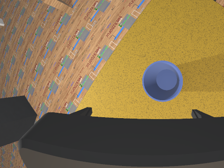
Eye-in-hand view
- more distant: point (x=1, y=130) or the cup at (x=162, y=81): point (x=1, y=130)
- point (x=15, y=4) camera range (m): 2.09
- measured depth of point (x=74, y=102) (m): 1.53
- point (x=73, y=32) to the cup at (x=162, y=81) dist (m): 1.34
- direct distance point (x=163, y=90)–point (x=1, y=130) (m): 1.81
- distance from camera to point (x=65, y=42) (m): 1.55
